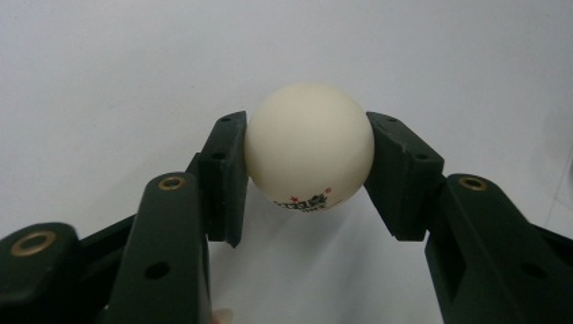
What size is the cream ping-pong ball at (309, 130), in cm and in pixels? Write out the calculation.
Real size: about 3.7 cm
Edges: (309, 83), (309, 211)
Size in the image = 211 - 83 = 128 px
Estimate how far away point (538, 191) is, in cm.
14.3
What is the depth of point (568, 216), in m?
0.140
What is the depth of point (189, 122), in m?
0.125
